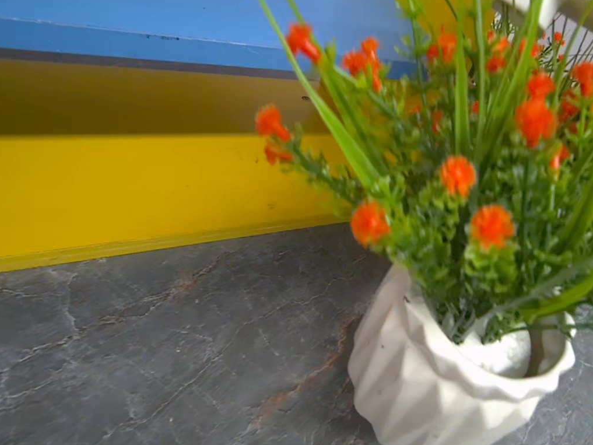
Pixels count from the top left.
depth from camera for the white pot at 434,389 14.5 cm
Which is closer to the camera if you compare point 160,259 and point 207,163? point 160,259
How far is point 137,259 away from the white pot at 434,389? 22.4 cm
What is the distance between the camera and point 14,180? 31.6 cm
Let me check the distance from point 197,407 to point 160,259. 10.5 cm
